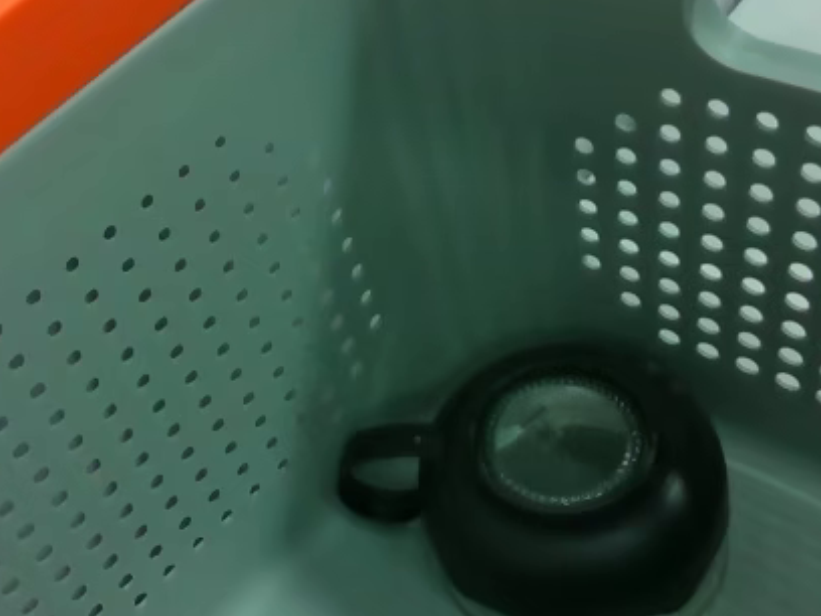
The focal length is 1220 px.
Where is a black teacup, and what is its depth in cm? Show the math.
Position in the image: (576, 492)
Endpoints: (457, 393), (700, 611)
Size in the image = √((700 - 457)² + (611 - 393)²) = 326 px
Physical size ≈ 7.7 cm
Distance = focal length × physical size / size in the image = 1220 × 7.7 / 326 = 28.8 cm
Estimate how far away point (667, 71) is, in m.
0.245
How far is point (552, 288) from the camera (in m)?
0.317
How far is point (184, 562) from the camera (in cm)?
31.1
